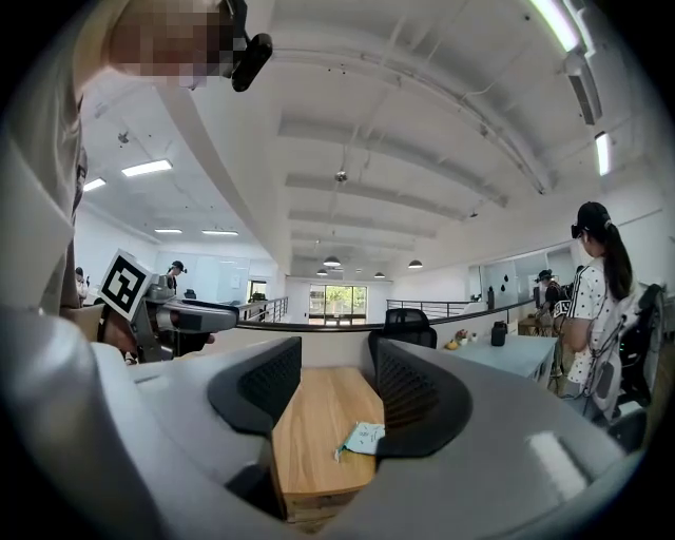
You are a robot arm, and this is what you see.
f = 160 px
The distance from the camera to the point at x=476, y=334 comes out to 4.2 feet.
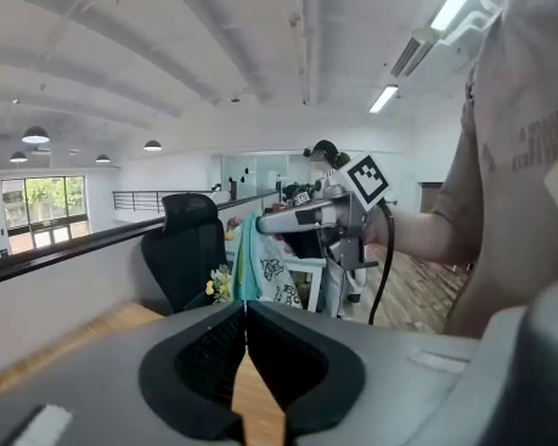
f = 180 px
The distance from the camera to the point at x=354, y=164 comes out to 0.8 feet.
